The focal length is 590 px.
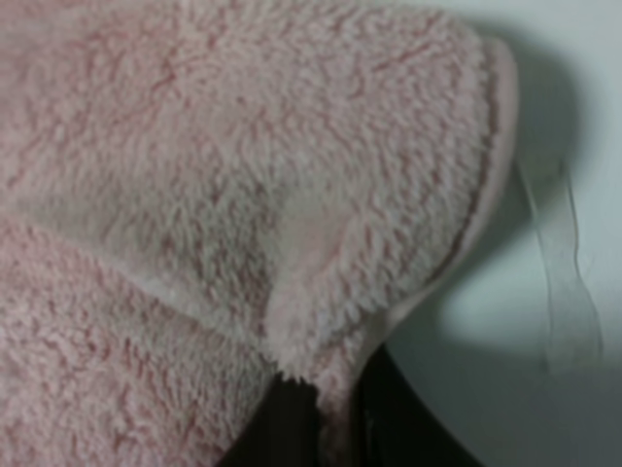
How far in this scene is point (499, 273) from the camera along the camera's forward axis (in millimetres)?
109

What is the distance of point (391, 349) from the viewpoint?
116 millimetres

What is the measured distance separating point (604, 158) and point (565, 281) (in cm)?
2.3

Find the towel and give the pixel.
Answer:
[194,195]

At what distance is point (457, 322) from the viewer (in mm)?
113

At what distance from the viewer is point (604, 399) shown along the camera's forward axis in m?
0.111

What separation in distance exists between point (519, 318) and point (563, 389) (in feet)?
0.053

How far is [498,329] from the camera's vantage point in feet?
0.367

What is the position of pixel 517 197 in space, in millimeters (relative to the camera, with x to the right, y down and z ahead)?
(36, -7, 106)

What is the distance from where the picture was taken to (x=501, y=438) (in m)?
0.117

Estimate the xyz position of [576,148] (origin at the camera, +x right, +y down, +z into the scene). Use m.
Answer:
(0.045, -0.015, 0.102)

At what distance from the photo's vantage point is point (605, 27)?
98 millimetres

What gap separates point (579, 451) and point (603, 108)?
0.064 metres

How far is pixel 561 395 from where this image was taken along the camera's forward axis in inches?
4.43
